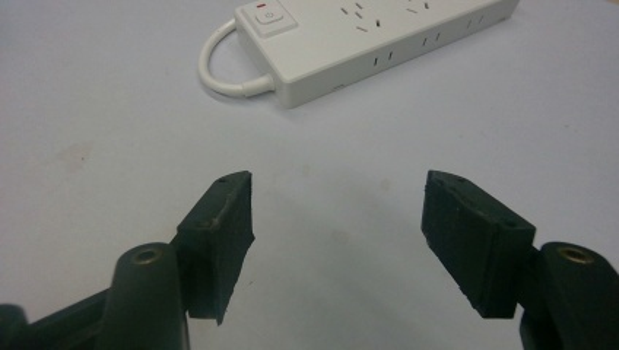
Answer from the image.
**Which of the two, the surface at (578, 53) or the surface at (298, 129), is further from the camera? Reply in plain English.**
Between the surface at (578, 53) and the surface at (298, 129), the one lying at greater depth is the surface at (578, 53).

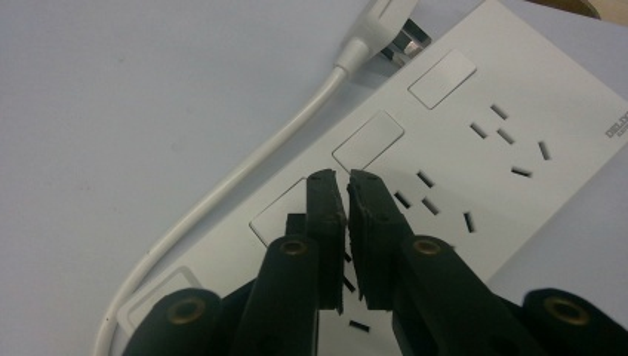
**Which of the two, the surface at (92, 138) or the surface at (443, 117), is further from the camera? Reply in plain English.**
Between the surface at (92, 138) and the surface at (443, 117), the one lying at greater depth is the surface at (92, 138).

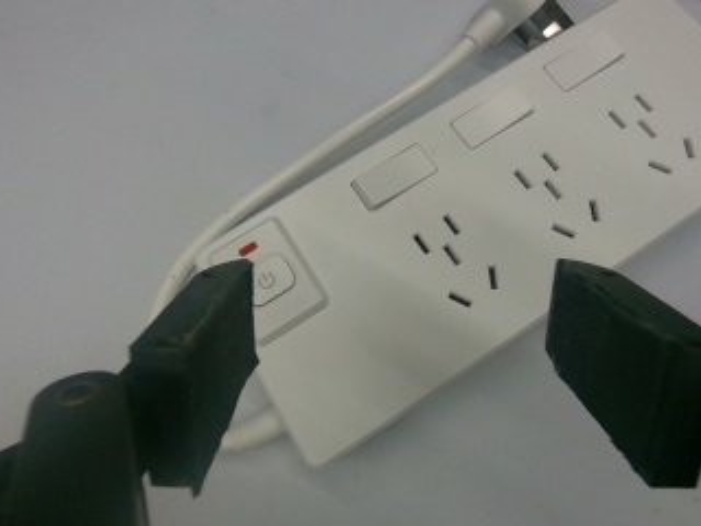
**Which of the two, the surface at (342, 172) or the surface at (180, 435), is further from the camera? Reply in plain English.**
Between the surface at (342, 172) and the surface at (180, 435), the one lying at greater depth is the surface at (342, 172).

